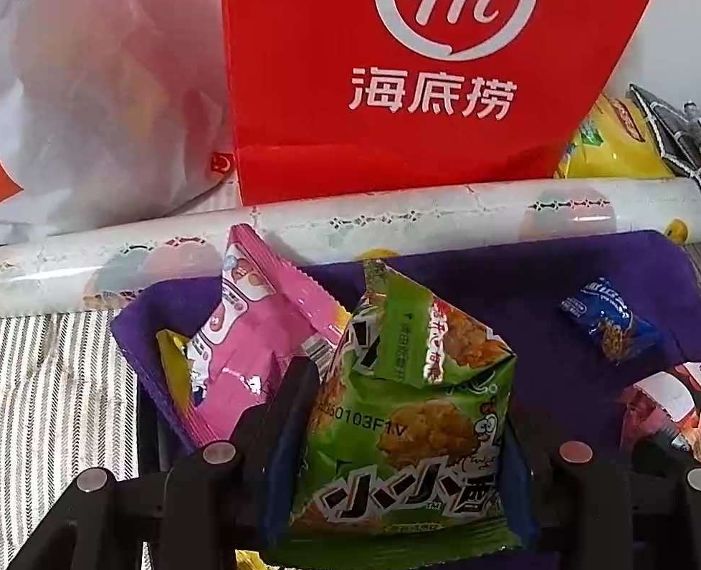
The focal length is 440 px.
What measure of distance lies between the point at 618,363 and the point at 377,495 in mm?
208

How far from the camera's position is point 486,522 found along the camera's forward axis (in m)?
0.091

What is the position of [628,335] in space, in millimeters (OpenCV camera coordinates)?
(167, 34, 228)

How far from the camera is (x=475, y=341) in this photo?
89 millimetres

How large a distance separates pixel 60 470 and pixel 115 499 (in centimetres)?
15.8

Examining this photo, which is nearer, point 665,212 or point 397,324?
point 397,324

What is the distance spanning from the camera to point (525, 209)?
0.243 metres

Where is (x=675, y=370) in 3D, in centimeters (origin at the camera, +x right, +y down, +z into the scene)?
(13.5, 3.9, 14.5)

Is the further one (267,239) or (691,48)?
(691,48)

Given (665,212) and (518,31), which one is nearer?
(518,31)

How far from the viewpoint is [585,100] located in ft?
0.757

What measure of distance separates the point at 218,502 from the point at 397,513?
0.127 feet

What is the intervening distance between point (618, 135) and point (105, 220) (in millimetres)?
387

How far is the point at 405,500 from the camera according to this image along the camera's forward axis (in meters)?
0.085

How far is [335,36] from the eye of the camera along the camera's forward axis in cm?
19.1

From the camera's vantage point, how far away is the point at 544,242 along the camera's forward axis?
240 millimetres

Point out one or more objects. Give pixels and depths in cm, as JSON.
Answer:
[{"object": "patterned roll", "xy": [297, 231], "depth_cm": 22.0}, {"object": "green snack packet", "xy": [411, 431], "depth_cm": 8.5}, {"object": "pink packet", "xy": [246, 339], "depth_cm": 15.3}, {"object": "purple cloth", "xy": [512, 289], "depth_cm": 24.4}]

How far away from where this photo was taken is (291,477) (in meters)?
0.085
